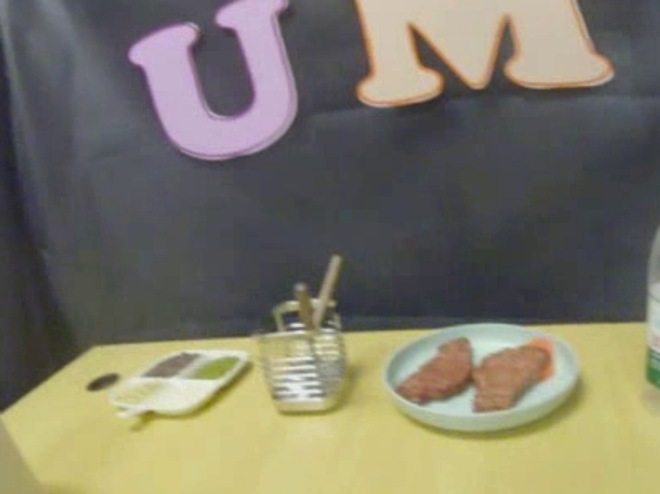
From the camera's point of view, is the small palette dish at pixel (x=177, y=384) more than 30 centimetres away? Answer: yes
What's the distance from my viewpoint to the surface at (x=143, y=372), in centimeters? Answer: 70.3 centimetres, roughly.
Give me the depth of the surface at (x=2, y=488). I need it in centimeters. Answer: Estimated at 35.4 centimetres.
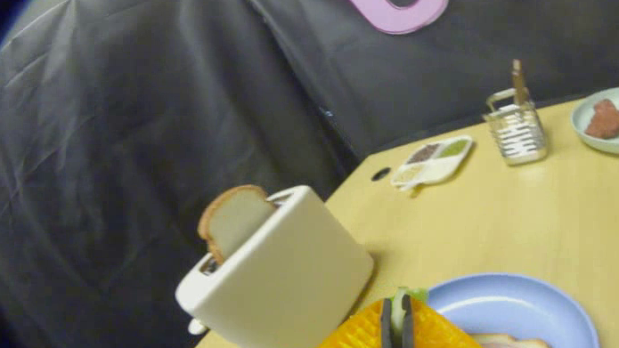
From the camera's point of view, is the small divided dish at pixel (x=434, y=161) more than 70 centimetres away? Answer: no
What's the distance from my viewpoint to the blue plate at pixel (x=528, y=305), in centimeters? Answer: 15.8 centimetres, roughly.
Give me the depth of the surface at (x=173, y=263). I need it in centimeters. Answer: Estimated at 69.7 centimetres.
